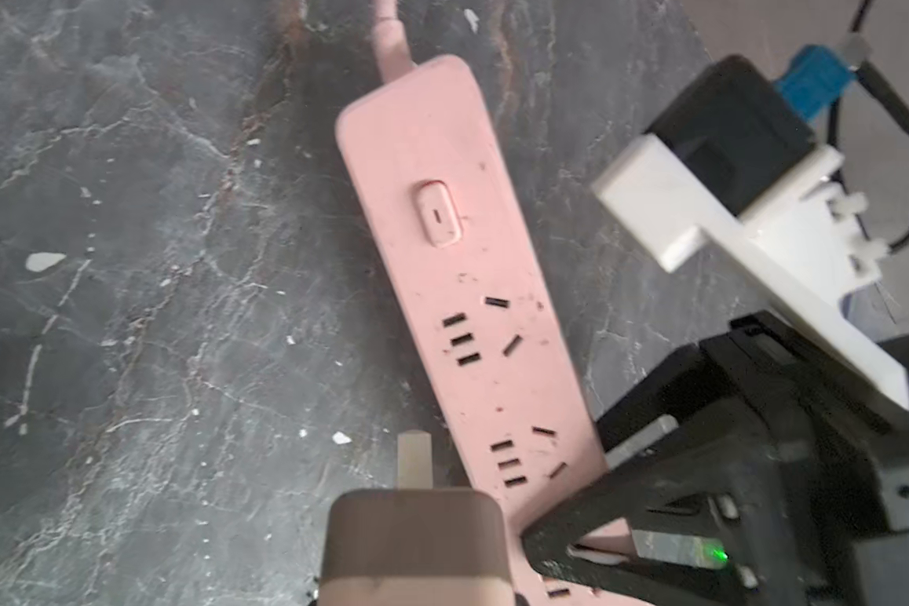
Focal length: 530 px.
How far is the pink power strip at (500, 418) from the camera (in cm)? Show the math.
Real span ≈ 4.2 cm
Endpoints: (452, 435), (581, 391)
Span in pixels = √((581 - 452)² + (435 - 391)²) = 136 px
Depth = focal length × real span / span in pixels = 530 × 4.2 / 136 = 16.4 cm
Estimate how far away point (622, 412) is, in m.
0.181
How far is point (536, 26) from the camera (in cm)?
27.6
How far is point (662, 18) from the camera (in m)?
0.348
